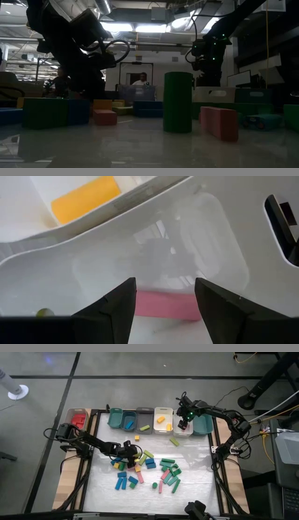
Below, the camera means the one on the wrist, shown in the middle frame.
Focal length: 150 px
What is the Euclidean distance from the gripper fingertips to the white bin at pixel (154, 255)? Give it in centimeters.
6.6

